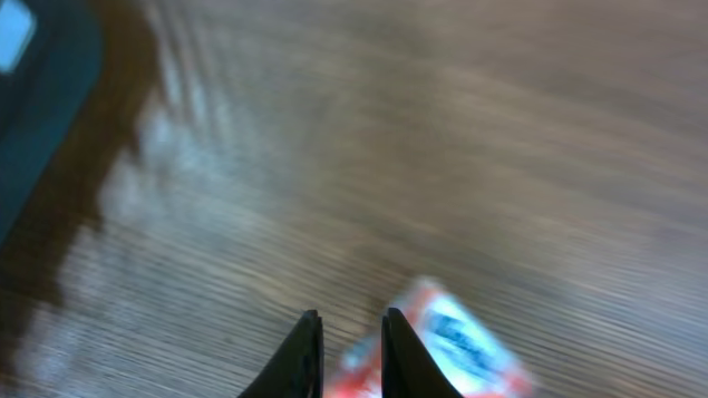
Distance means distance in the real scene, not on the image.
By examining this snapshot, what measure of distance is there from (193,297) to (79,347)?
0.171 feet

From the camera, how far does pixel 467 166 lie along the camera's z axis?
0.169 m

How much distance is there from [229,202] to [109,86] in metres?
0.080

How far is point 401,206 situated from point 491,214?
1.63 inches

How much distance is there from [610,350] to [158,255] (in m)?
0.206

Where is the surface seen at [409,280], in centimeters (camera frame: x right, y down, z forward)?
(2.5, 3.6, 16.2)

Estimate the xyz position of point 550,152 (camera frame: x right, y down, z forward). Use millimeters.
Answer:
(93, -22, 171)

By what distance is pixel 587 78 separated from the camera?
6.95 inches

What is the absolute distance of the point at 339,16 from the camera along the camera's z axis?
0.177 metres

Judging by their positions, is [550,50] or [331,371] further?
[550,50]

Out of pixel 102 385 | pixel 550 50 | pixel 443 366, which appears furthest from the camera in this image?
pixel 550 50

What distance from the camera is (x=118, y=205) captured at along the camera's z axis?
0.162 meters

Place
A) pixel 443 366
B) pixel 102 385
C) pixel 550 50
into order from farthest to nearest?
pixel 550 50 > pixel 102 385 > pixel 443 366

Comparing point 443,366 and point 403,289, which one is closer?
point 443,366

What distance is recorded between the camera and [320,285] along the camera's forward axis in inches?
6.31

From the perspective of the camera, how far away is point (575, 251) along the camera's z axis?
165 mm

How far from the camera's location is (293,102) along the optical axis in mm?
171

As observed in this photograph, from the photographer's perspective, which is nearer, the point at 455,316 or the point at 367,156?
the point at 455,316

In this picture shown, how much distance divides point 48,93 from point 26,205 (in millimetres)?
55

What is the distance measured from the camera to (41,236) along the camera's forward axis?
0.159 m

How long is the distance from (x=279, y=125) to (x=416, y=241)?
0.083m

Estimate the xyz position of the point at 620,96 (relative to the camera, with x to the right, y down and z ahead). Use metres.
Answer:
(0.131, -0.050, 0.176)

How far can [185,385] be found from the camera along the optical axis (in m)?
0.153
